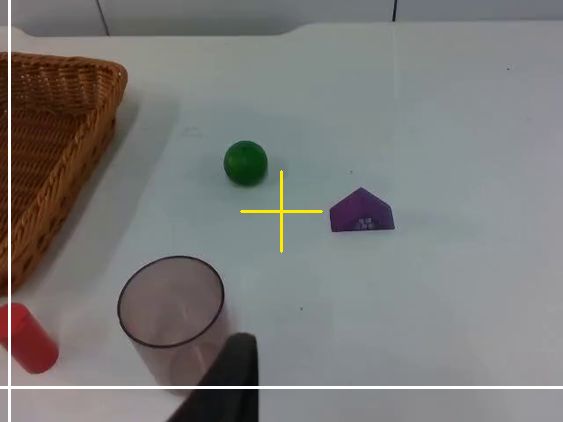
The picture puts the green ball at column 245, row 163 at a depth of 52.3 cm.
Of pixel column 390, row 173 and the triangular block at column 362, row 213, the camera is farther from pixel column 390, row 173.
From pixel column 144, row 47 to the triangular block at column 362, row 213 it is 42.7 cm.
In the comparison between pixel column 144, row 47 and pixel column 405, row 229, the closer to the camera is pixel column 405, row 229.
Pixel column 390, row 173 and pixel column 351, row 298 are 15.8 cm apart.
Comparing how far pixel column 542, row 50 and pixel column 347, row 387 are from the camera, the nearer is pixel column 347, row 387.
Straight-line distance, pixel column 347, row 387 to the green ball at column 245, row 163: 23.3 cm.
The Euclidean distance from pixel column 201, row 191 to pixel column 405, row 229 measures 20.7 cm.
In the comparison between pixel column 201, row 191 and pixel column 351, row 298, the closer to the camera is pixel column 351, row 298.
